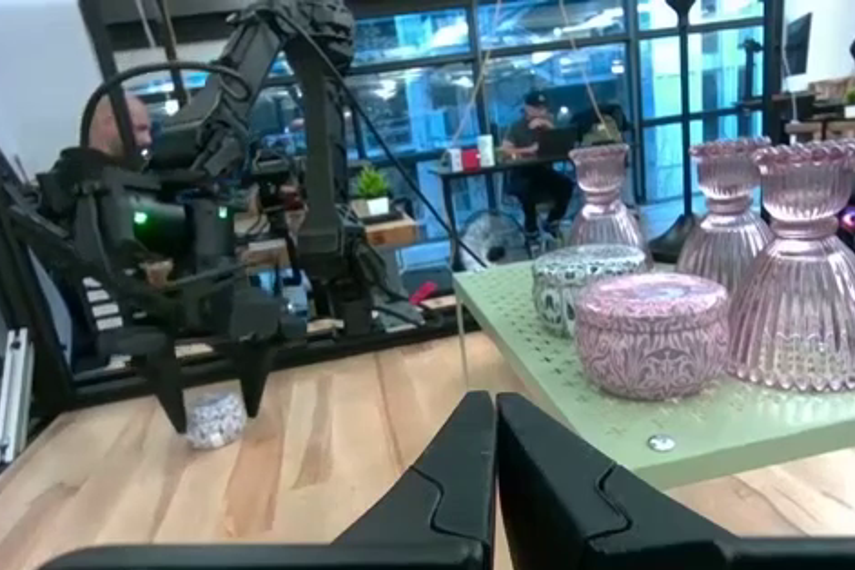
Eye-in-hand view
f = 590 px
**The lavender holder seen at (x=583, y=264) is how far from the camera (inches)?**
12.0

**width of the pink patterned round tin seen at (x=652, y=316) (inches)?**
2.3

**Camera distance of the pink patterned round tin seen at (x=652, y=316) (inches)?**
8.9

